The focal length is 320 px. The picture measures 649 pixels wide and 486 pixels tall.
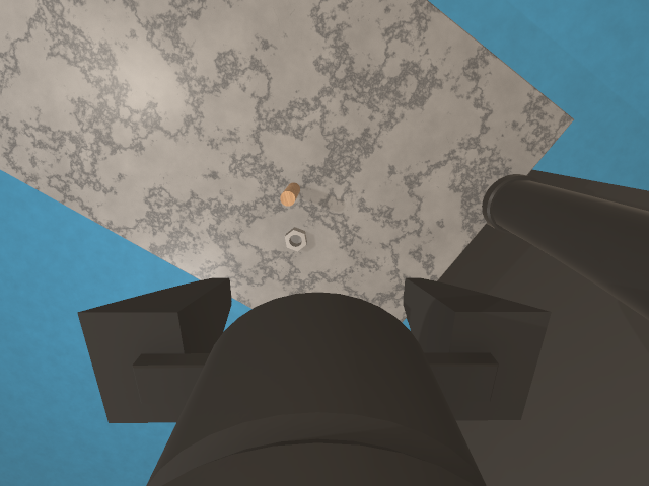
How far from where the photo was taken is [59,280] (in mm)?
1421

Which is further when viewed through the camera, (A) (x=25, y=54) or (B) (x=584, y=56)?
(B) (x=584, y=56)

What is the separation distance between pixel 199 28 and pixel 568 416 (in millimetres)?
757

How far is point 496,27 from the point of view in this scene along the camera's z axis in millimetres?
1082

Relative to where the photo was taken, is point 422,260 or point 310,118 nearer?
point 310,118

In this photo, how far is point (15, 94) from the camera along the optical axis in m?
0.466

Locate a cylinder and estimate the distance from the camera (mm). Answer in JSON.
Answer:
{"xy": [290, 194], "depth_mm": 429}

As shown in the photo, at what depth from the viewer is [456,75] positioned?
0.448 m

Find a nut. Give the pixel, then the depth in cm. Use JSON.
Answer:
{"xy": [291, 243], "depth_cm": 52.1}

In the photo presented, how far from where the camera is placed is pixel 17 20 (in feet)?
1.428

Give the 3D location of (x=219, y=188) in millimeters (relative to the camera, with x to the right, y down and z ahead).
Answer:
(-164, -85, 505)

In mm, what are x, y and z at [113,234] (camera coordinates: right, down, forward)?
(-883, -36, 1346)

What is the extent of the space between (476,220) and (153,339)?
515 mm

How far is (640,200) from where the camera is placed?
554 millimetres

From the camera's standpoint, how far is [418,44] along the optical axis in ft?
1.430

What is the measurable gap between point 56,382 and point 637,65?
9.157ft

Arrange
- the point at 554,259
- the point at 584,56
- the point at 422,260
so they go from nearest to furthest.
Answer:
the point at 422,260 → the point at 554,259 → the point at 584,56

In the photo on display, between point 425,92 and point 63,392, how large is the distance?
2107mm

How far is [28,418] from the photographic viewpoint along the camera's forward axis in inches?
66.44
